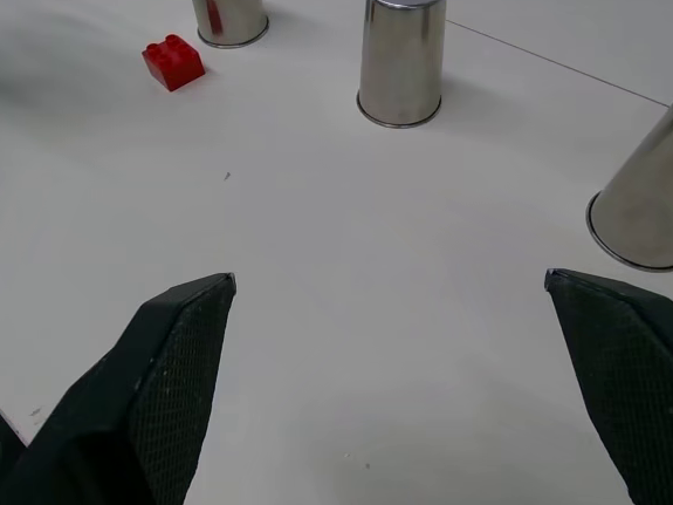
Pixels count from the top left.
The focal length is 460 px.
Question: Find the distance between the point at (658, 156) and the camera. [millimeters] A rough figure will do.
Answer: 216 mm

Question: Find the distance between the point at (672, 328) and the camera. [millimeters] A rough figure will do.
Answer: 70 mm

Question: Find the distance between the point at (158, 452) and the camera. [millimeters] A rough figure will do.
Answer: 65 mm

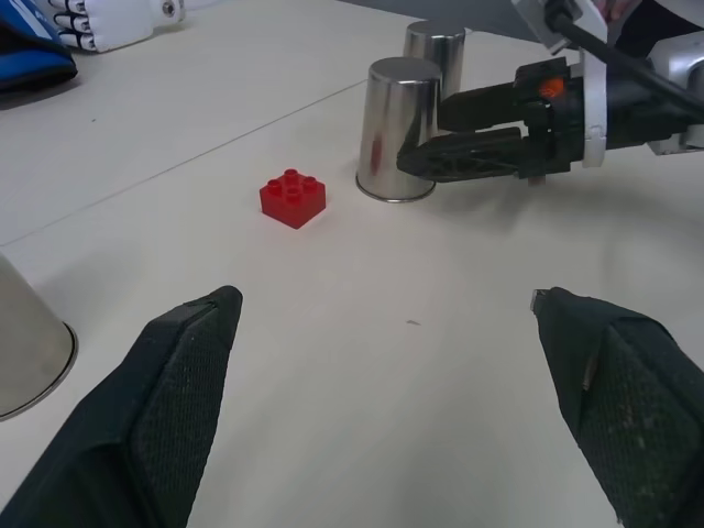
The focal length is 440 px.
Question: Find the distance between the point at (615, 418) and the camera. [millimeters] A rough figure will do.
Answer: 70 mm

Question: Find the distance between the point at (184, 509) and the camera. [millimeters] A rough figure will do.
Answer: 70 mm

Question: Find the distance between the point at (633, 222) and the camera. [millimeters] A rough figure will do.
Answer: 290 mm

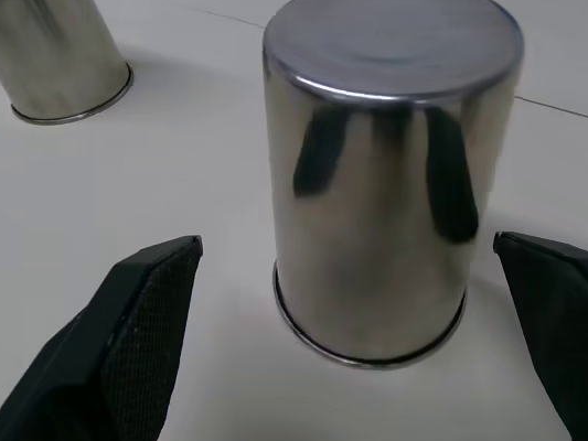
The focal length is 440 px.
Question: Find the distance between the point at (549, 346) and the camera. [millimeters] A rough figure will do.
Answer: 78 mm

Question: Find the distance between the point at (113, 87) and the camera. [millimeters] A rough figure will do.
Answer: 220 mm

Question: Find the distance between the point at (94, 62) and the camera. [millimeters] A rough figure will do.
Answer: 206 mm

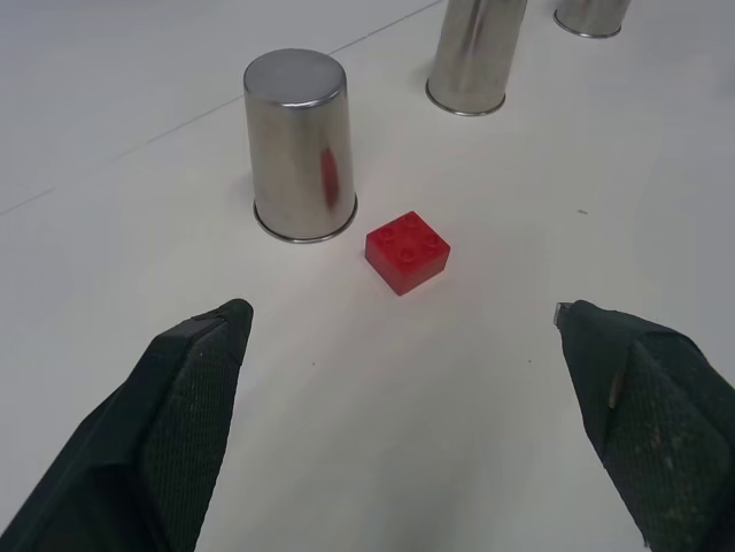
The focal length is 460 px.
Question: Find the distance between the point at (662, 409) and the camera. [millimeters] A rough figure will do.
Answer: 66 mm

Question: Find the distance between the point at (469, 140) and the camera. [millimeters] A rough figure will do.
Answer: 308 mm

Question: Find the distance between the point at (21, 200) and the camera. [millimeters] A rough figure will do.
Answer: 264 mm

